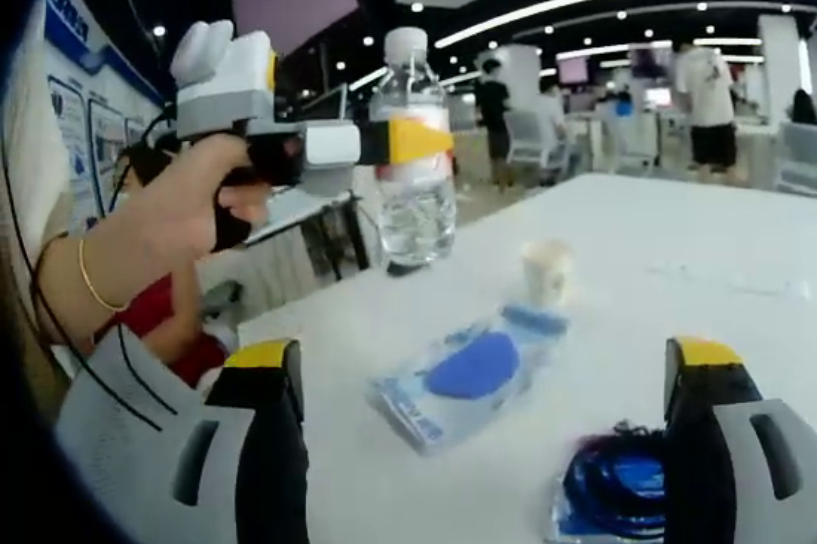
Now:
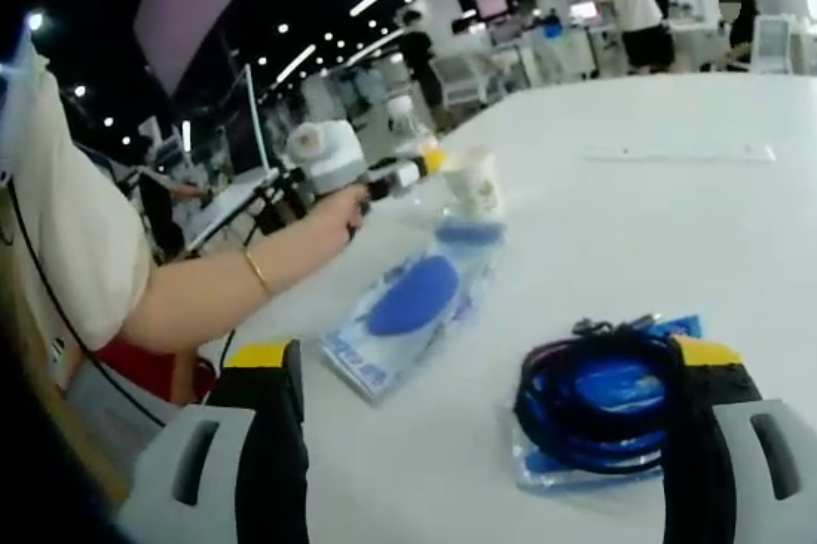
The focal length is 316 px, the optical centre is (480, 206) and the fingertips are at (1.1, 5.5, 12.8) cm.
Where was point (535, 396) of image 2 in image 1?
[584, 476]
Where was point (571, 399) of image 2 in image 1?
[609, 479]
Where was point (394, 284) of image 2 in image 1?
[458, 350]
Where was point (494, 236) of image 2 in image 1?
[558, 330]
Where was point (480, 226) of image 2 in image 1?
[546, 317]
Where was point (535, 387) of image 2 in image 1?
[585, 469]
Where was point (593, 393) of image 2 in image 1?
[626, 479]
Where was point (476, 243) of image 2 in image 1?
[539, 331]
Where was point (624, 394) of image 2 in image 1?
[650, 483]
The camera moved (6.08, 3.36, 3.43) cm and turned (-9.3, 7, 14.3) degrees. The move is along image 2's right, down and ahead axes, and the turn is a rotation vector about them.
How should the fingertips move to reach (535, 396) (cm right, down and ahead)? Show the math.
Same point in image 1: (584, 476)
Lens distortion: too large to triangulate
Depth by eye ≈ 14.8 cm
Right of the camera ≈ 3.0 cm
Down from the camera ≈ 10.3 cm
From the fingertips = (right, down, depth) − fingertips = (3.0, 10.3, 14.8) − (1.1, 5.5, 12.8) = (1.9, 4.8, 2.0) cm
Is that point where the fingertips would close? no
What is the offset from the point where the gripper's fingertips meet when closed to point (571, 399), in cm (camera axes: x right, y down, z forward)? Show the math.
Same point in image 1: (609, 479)
Lens distortion: too large to triangulate
Depth by eye ≈ 13.9 cm
Right of the camera ≈ 4.8 cm
Down from the camera ≈ 10.1 cm
From the fingertips = (right, down, depth) − fingertips = (4.8, 10.1, 13.9) − (1.1, 5.5, 12.8) = (3.7, 4.6, 1.1) cm
Is that point where the fingertips would close? no
